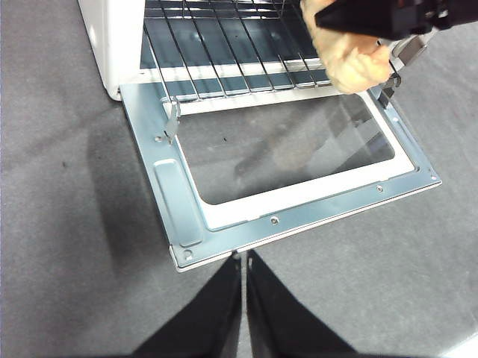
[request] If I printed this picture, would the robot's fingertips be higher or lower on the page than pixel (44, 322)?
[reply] higher
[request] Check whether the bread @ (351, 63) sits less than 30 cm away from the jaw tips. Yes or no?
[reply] yes
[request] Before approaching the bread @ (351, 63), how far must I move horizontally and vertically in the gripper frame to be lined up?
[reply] 9.1 cm right, 6.3 cm up
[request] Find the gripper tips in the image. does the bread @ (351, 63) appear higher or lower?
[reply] higher
